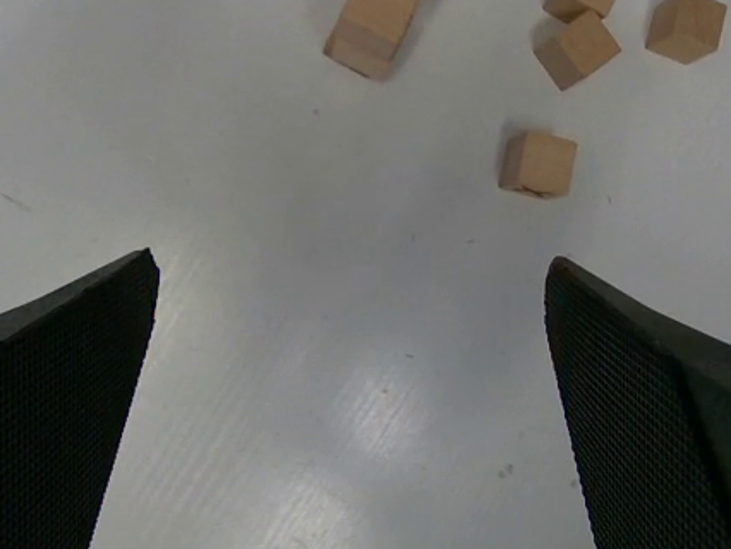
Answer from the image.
1. Would moving the tan cube at (537, 167) left or right bring it to the horizontal centre of the image?
Left.
2. I'm curious, is the tan cube at (537, 167) wider than 60 mm? Answer yes or no.
No.
3. To bring the tan cube at (537, 167) to the block at (687, 24), should the robot move it toward the left or the right side of the image?
Right.
4. with the tan cube at (537, 167) as reference, is the block at (687, 24) up or down in the image
Up.
